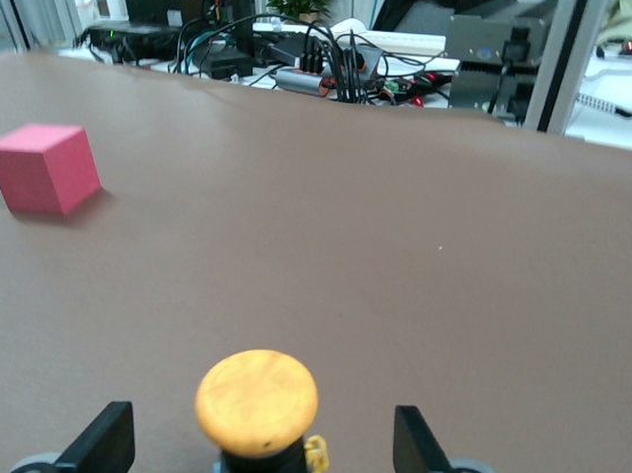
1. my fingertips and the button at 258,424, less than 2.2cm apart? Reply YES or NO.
NO
